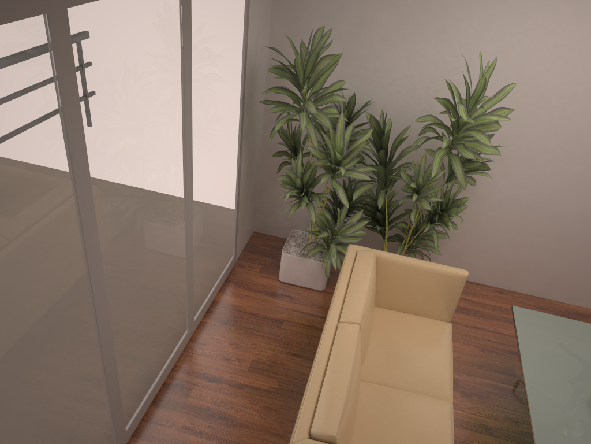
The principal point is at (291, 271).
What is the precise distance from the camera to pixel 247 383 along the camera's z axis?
3.57 m

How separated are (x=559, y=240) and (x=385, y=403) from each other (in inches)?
97.7

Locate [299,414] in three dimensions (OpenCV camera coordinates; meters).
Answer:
(0.04, 0.68, 2.44)

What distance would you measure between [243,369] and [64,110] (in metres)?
2.32

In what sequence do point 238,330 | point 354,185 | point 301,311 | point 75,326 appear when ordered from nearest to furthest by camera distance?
point 75,326 → point 238,330 → point 301,311 → point 354,185

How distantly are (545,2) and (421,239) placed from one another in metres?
1.92

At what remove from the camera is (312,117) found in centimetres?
374

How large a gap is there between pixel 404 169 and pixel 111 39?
8.74 ft

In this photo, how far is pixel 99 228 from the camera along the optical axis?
2.20 meters

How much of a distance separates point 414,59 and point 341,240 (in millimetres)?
1480

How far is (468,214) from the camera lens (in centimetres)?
449

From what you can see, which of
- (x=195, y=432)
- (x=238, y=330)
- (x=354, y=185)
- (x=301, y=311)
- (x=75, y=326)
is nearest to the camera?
(x=75, y=326)

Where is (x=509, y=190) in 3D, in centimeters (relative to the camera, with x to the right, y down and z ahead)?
(183, -68, 428)

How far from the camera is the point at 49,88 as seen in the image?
1.69m

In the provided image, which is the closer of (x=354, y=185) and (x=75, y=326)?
(x=75, y=326)

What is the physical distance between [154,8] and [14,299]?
1370 mm

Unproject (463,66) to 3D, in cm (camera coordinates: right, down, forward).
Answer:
(130, -154, 384)

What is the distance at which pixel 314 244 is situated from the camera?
4571 mm

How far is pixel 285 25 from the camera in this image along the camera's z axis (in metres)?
3.98

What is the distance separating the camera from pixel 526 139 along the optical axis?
402 cm

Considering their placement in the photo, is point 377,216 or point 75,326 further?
point 377,216

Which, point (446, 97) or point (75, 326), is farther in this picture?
point (446, 97)

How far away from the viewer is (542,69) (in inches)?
147
